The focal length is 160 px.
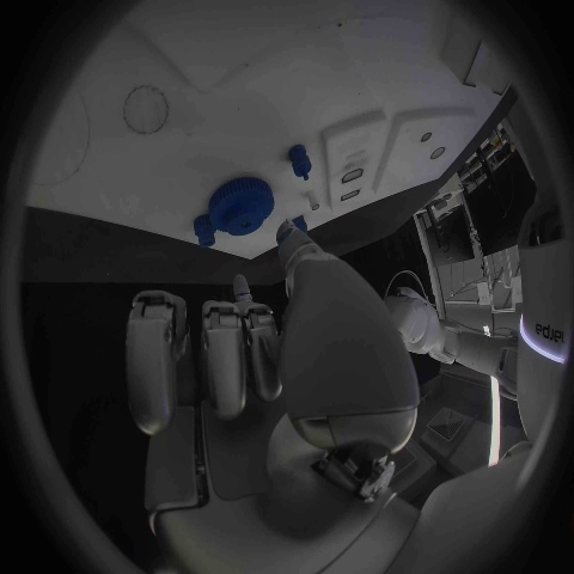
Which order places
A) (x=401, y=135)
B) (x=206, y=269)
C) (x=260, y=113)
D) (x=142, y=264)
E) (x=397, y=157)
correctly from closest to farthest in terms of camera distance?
(x=260, y=113), (x=401, y=135), (x=397, y=157), (x=142, y=264), (x=206, y=269)

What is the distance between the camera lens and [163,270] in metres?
0.207

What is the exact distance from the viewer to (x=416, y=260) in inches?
42.78

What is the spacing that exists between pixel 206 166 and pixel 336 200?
0.487 feet

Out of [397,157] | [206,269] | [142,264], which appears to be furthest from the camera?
[206,269]

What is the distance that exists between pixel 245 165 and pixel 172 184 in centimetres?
5.4

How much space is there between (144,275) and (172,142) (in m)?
0.206

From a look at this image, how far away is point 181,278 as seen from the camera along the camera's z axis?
26.5 cm

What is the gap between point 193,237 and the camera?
0.160 metres

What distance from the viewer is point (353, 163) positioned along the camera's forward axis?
0.121 m

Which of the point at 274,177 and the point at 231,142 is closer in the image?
the point at 231,142

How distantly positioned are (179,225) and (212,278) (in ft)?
0.711

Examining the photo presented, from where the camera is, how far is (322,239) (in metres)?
0.353

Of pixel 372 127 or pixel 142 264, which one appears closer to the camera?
pixel 372 127

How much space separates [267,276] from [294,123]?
0.459 metres

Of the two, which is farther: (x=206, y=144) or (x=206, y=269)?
(x=206, y=269)

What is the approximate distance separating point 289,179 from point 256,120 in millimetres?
65

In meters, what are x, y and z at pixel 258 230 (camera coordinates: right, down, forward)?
(-0.033, -0.060, 0.207)

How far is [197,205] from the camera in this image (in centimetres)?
11.9

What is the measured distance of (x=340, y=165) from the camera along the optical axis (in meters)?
0.121

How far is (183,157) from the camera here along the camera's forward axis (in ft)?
0.246

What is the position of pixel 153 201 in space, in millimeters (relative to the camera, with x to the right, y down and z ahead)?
(-99, -52, 91)

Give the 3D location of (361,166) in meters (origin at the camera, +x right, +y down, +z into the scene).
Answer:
(0.075, -0.093, 0.129)
